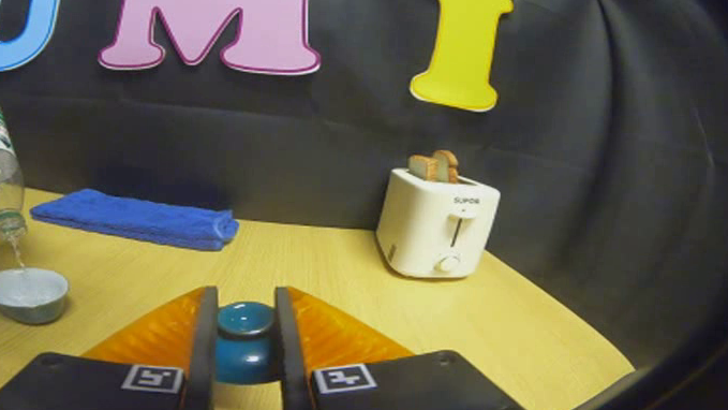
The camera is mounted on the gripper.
> Check whether the spot at pixel <418, 33> lies at a greater depth than the cream-white toaster at <439, 220>. Write 1 for yes and 0 for no.
1
> Depth to the spot at pixel <396, 175>, please. (Unit: centimetres) A rough figure will do.
53 cm
> Depth estimate for the spot at pixel <425, 395>, please. (Unit: centimetres) A rough figure will do.
6 cm
> between the spot at pixel <130, 143> and the spot at pixel <156, 335> which is further from camera
the spot at pixel <130, 143>
> closer to camera: the spot at pixel <172, 310> or the spot at pixel <162, 162>?
the spot at pixel <172, 310>
